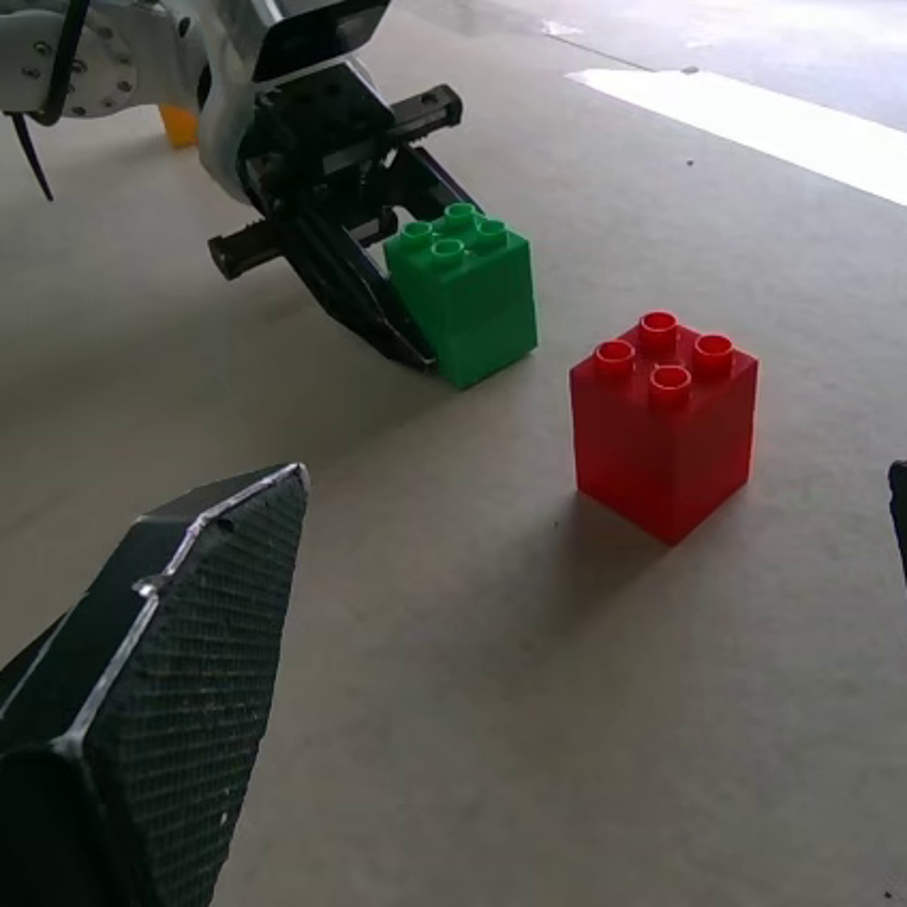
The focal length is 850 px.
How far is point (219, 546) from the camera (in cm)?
7.7
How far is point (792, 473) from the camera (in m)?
0.20
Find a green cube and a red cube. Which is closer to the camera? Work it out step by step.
Green cube: pixel (458, 266), depth ≈ 23.1 cm
Red cube: pixel (662, 398), depth ≈ 17.6 cm
Compare the depths: 17.6 < 23.1
Answer: red cube
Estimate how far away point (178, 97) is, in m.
0.32
